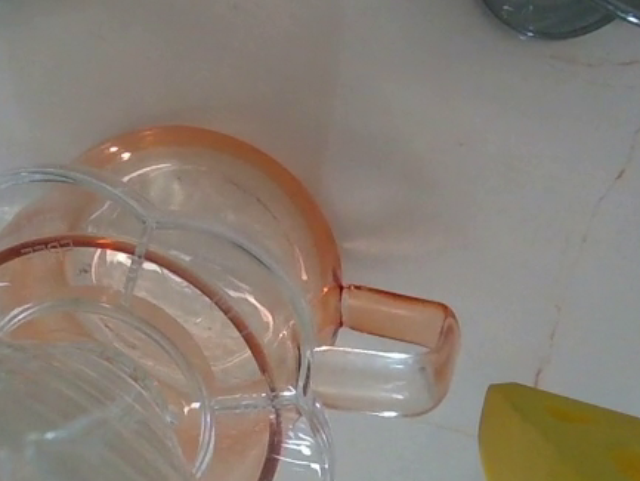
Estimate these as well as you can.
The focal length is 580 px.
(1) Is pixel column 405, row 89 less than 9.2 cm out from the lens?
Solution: no
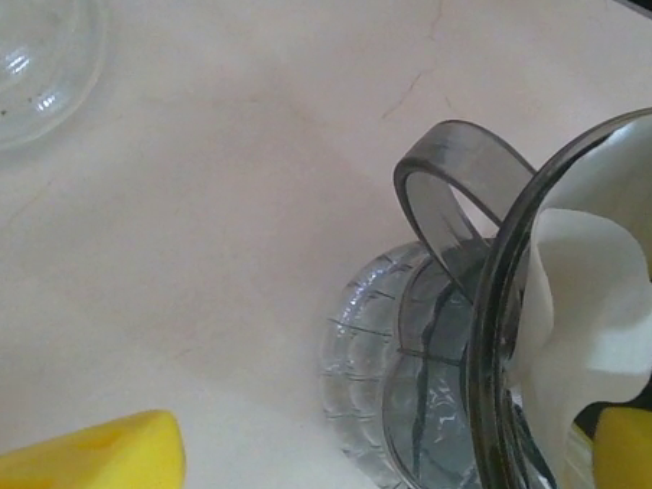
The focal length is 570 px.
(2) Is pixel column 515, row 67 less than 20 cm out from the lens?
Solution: no
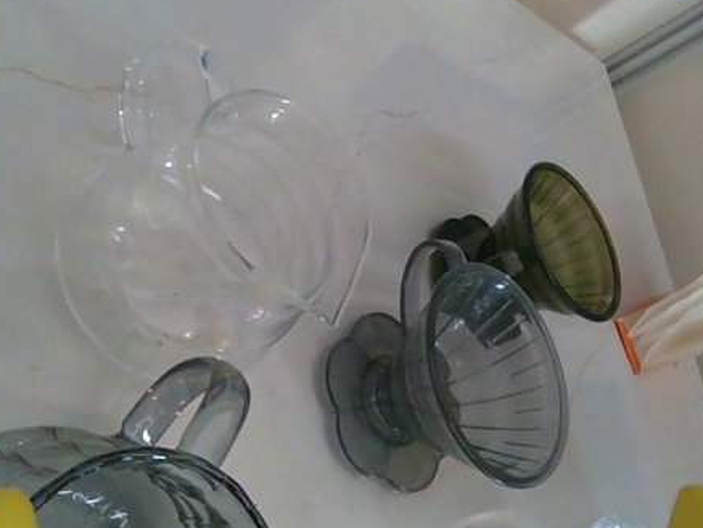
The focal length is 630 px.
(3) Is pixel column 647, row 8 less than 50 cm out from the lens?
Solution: no
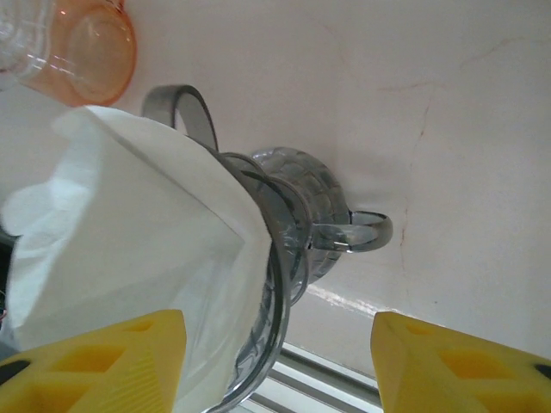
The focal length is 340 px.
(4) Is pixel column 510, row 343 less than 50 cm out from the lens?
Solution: yes
